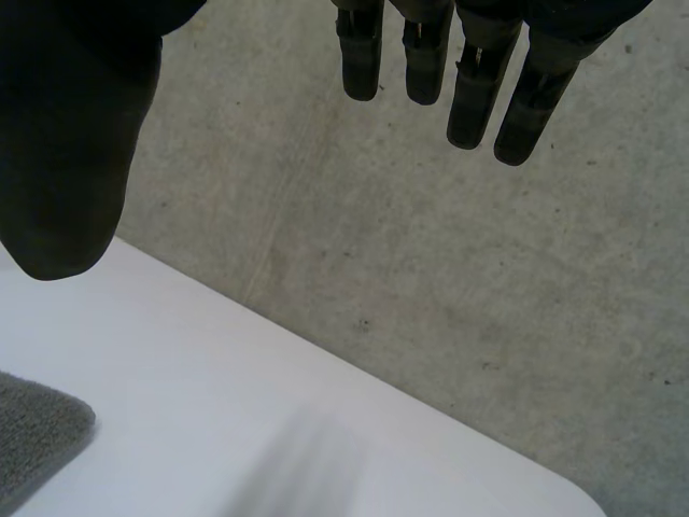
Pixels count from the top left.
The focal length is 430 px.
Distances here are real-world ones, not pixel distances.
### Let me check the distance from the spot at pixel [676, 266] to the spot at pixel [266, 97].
The spot at pixel [266, 97] lies at a distance from the spot at pixel [676, 266] of about 65.8 centimetres.

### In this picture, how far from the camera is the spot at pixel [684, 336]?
The range from the camera to the spot at pixel [684, 336] is 59.5 centimetres.

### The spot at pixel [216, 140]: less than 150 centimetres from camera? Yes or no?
Yes.

